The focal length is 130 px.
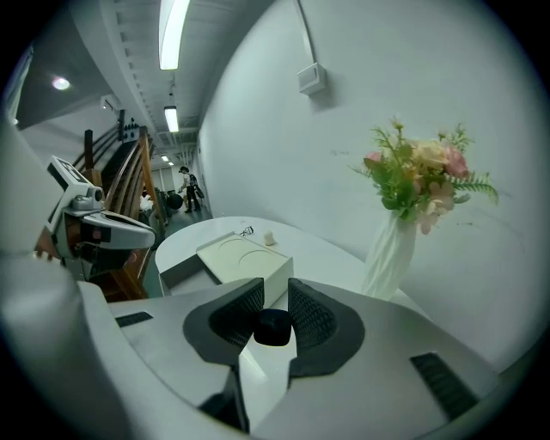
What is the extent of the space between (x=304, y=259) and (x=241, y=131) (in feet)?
3.067

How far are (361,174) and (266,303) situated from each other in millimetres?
398

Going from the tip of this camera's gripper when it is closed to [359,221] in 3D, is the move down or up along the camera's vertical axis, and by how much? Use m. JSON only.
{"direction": "up", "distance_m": 0.037}

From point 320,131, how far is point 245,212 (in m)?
0.865

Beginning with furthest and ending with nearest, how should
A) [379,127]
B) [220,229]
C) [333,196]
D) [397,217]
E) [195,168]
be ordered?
1. [195,168]
2. [220,229]
3. [333,196]
4. [379,127]
5. [397,217]

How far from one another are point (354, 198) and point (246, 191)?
2.603 ft

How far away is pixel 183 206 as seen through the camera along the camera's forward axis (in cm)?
364.3

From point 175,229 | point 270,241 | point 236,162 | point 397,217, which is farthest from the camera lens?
point 175,229

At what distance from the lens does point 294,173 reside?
52.7 centimetres

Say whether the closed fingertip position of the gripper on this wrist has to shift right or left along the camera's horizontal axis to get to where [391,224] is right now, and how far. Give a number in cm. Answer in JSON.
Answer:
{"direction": "right", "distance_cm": 16.9}

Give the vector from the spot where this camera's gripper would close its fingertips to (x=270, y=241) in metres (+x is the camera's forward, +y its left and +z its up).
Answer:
(0.366, 0.015, -0.040)

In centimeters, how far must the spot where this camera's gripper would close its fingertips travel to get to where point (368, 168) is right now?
22.0

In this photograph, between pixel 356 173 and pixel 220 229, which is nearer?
pixel 356 173

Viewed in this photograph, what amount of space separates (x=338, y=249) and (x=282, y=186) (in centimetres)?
37.3

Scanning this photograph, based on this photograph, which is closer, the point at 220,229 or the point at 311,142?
the point at 311,142

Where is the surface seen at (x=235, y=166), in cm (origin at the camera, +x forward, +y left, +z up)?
(106.1, 35.7, 43.1)

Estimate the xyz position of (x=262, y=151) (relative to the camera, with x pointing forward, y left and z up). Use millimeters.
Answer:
(678, 76, 358)

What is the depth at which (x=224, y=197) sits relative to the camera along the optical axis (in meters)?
1.585

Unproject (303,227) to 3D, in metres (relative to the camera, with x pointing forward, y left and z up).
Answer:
(0.556, -0.120, -0.050)

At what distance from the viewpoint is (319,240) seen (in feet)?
1.581

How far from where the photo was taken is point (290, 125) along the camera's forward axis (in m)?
0.473

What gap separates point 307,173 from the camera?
47.1 centimetres

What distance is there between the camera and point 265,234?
0.471 m

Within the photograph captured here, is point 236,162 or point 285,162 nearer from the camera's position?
point 285,162

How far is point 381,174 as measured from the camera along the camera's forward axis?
14.7cm

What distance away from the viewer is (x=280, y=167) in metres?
0.587

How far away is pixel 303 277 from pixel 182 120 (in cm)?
397.9
